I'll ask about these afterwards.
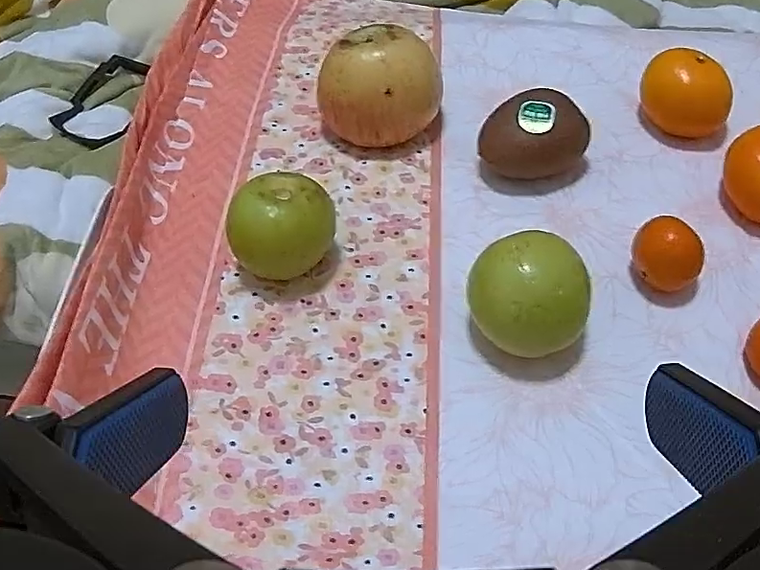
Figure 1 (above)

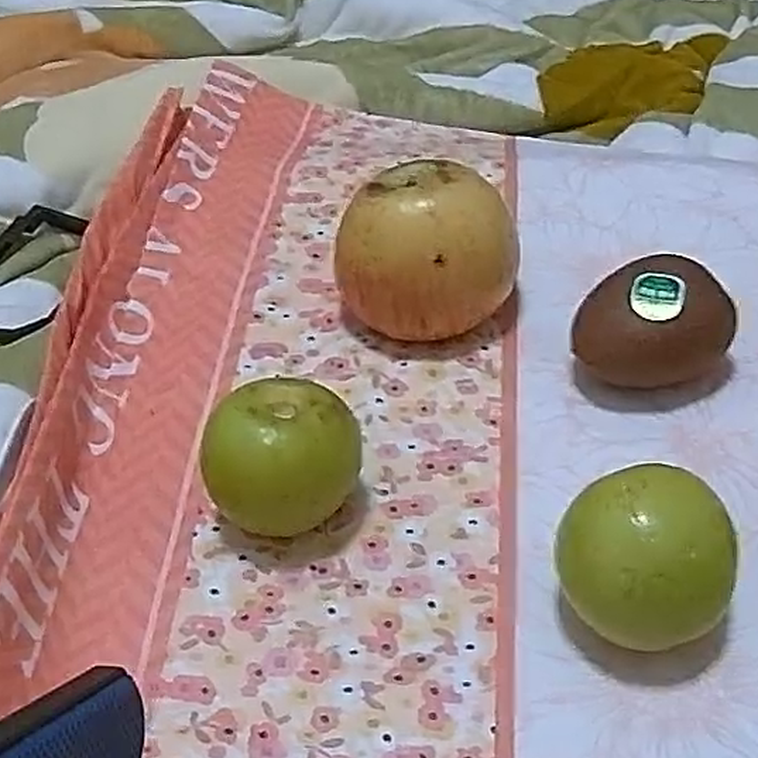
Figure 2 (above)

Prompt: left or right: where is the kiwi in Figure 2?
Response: right

